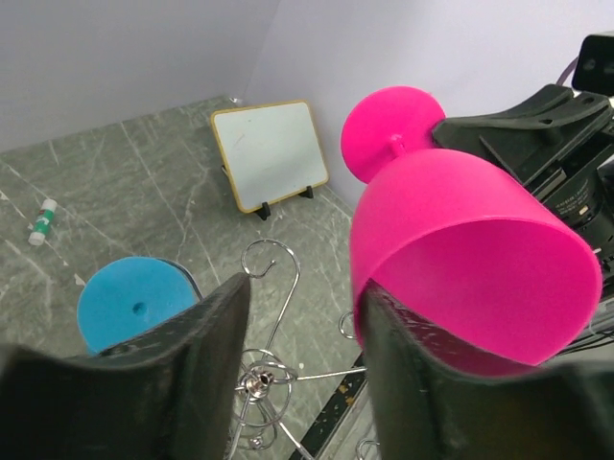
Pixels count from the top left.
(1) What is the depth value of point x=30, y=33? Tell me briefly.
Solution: Point x=30, y=33 has a depth from the camera of 54.5 cm.
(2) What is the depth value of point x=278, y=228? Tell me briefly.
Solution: Point x=278, y=228 has a depth from the camera of 82.5 cm.
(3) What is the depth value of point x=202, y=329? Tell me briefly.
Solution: Point x=202, y=329 has a depth from the camera of 8.8 cm.
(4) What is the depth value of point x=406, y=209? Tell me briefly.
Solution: Point x=406, y=209 has a depth from the camera of 13.6 cm.
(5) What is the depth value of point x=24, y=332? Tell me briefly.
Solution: Point x=24, y=332 has a depth from the camera of 50.6 cm.
